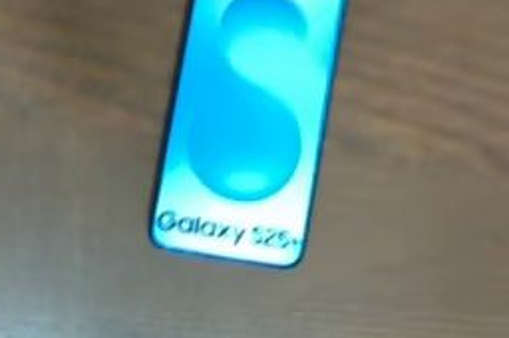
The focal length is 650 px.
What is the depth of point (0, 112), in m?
0.290
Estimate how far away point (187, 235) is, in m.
0.298
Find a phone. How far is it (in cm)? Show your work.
Pixel: (237, 177)
Edge pixels: (178, 82), (327, 108)
Size in the image = sqrt((327 - 178)^2 + (108 - 82)^2) = 151 px
Physical size ≈ 7.3 cm
Distance = focal length * physical size / size in the image = 650 * 7.3 / 151 = 31.4 cm
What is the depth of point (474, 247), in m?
0.338
